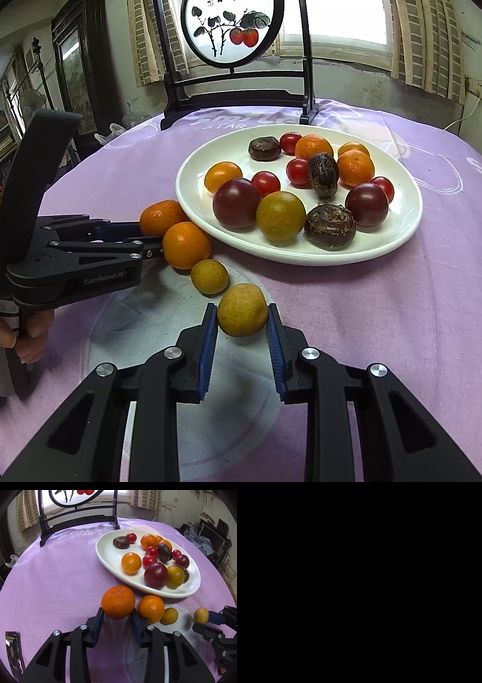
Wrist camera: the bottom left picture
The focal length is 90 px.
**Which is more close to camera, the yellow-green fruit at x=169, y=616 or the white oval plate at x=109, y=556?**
yellow-green fruit

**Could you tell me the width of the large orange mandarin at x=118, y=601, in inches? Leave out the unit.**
1.6

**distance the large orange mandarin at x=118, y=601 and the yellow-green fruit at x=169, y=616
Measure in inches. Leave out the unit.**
2.9

